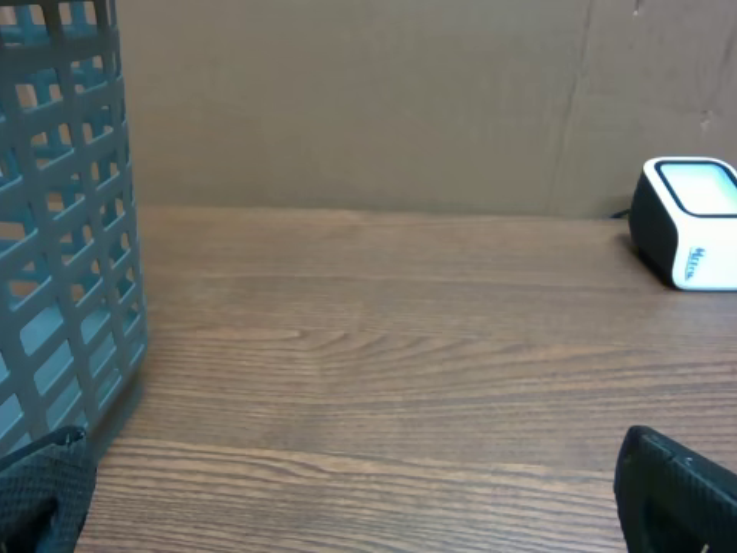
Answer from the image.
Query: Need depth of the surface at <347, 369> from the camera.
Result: 36.7 cm
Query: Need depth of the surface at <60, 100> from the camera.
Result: 20.5 cm
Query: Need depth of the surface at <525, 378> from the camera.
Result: 36.1 cm
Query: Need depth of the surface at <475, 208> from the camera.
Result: 62.2 cm
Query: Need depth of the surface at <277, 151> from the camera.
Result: 60.5 cm
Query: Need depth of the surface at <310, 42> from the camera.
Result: 54.3 cm
